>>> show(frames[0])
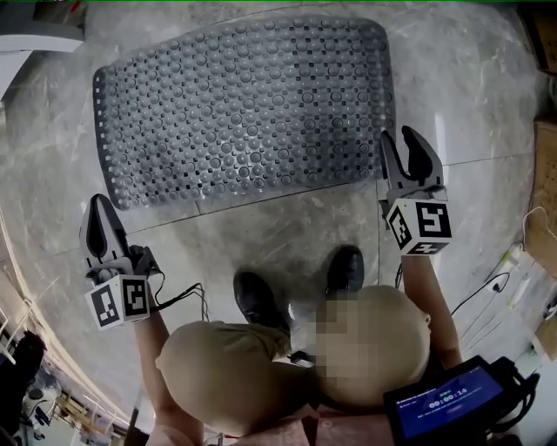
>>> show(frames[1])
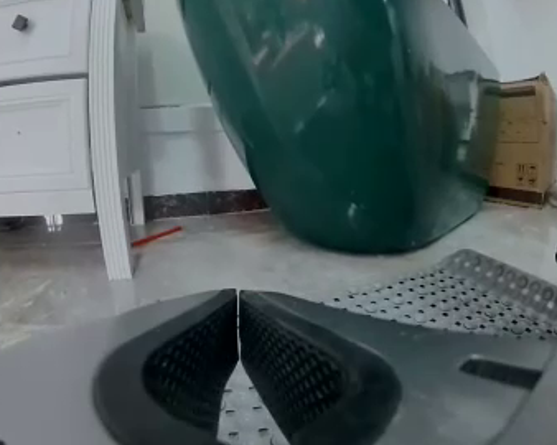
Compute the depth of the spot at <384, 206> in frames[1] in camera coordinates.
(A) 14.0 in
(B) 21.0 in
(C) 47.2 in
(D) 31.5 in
B
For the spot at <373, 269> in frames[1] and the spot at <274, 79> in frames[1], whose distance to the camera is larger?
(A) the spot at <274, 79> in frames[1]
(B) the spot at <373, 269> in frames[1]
B
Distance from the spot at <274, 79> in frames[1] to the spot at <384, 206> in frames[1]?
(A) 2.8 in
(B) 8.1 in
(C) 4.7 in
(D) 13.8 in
D
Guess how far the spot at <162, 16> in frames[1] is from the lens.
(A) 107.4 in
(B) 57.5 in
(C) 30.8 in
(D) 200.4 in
C
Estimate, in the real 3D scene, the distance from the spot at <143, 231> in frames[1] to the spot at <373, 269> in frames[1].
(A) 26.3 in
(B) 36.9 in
A
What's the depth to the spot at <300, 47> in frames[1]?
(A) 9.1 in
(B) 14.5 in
B
